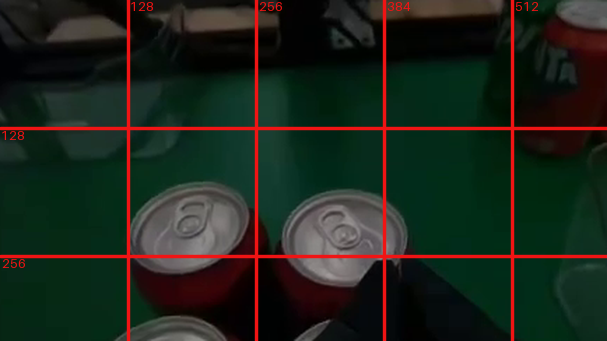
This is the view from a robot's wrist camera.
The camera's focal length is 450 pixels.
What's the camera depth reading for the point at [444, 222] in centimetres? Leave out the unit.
35.1
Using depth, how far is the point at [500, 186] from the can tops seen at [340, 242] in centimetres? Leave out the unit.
23.7
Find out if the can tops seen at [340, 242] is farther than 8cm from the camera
yes
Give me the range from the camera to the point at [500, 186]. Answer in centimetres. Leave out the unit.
37.4
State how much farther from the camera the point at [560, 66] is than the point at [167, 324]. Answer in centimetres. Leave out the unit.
16.3
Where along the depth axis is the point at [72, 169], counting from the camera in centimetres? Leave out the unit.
44.4
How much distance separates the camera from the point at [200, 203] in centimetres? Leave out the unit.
21.6
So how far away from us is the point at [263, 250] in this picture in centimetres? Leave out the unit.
21.1
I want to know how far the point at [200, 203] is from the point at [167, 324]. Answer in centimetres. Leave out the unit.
6.2
